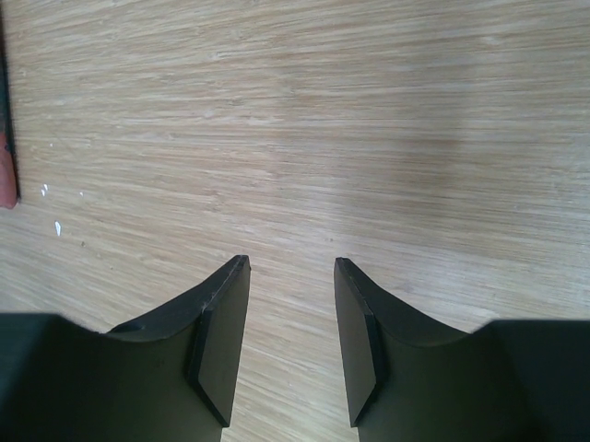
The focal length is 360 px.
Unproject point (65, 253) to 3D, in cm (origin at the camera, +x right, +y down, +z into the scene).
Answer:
(-25.0, 3.6, 38.8)

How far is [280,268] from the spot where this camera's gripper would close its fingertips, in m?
0.095

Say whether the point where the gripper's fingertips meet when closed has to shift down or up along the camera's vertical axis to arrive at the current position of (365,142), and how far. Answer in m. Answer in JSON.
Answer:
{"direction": "up", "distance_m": 0.060}

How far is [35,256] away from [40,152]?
0.137m

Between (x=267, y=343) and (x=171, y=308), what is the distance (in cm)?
19.2

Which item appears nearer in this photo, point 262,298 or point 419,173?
point 419,173

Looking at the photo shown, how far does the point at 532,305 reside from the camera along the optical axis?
0.559ft

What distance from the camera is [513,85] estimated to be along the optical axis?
0.506ft

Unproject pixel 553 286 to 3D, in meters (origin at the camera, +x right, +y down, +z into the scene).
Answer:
(0.118, 0.030, 0.164)

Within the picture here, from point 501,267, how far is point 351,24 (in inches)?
5.59

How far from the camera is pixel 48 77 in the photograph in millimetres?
327

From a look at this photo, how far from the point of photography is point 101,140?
1.015ft

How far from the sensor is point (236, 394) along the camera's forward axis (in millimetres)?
299

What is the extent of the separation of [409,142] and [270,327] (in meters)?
0.160

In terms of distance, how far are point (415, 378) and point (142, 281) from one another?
31.9 centimetres

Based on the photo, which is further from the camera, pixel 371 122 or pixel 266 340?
pixel 266 340

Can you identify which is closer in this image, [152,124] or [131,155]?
[152,124]

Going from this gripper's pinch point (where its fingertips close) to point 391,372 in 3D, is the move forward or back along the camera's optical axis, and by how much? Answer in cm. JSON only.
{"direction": "back", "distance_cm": 8.8}

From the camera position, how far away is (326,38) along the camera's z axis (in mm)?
191

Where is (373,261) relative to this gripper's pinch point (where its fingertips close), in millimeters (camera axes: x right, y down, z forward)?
(47, 5, 58)

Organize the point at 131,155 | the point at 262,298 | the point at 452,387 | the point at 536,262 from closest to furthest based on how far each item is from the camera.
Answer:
the point at 452,387, the point at 536,262, the point at 262,298, the point at 131,155

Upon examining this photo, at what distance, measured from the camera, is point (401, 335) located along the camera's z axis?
66mm

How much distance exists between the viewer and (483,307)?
0.597ft

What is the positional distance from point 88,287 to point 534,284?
396 millimetres

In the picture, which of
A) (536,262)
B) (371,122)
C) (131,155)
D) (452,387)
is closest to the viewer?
(452,387)

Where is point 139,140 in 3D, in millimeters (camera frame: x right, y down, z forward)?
(-124, -64, 285)

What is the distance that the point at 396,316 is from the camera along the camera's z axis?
8.3 cm
